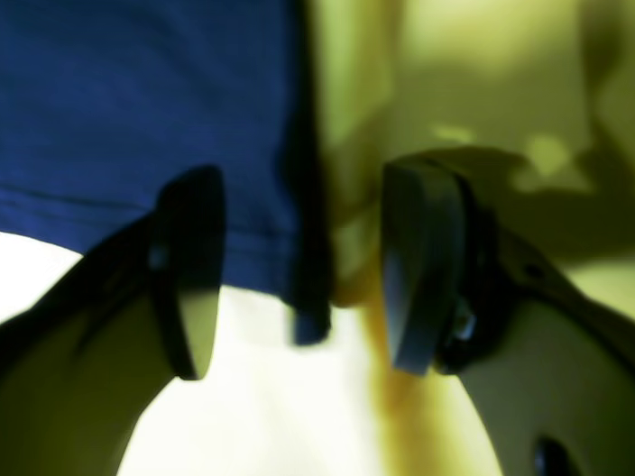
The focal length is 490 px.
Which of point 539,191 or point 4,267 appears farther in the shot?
point 4,267

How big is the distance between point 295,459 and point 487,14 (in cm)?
17.4

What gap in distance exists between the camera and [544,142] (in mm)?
100

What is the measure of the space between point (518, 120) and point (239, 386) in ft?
0.455

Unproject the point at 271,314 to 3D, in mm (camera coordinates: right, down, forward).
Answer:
(-14, 24, 156)

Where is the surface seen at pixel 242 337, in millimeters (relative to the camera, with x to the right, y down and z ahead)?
(-26, 34, 171)

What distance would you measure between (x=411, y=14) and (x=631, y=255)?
0.068 metres

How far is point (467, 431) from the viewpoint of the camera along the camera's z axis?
149mm

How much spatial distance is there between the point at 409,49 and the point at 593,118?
3.8cm

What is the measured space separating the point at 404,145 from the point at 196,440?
174mm

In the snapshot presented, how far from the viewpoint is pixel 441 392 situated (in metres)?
0.145

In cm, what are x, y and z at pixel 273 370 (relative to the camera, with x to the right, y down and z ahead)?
(-1.5, 4.6, 17.5)

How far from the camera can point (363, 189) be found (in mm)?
123

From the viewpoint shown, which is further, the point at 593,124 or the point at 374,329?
the point at 374,329

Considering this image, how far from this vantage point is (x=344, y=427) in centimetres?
17.5

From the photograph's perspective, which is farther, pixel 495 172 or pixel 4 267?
pixel 4 267

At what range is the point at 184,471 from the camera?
0.243m

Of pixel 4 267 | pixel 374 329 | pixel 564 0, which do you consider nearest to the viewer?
pixel 564 0

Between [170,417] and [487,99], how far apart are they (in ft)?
0.636

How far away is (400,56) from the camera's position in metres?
0.103

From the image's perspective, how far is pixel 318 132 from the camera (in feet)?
0.401

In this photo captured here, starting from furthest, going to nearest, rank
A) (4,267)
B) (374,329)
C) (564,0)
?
(4,267) → (374,329) → (564,0)

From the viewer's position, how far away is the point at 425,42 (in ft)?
0.327
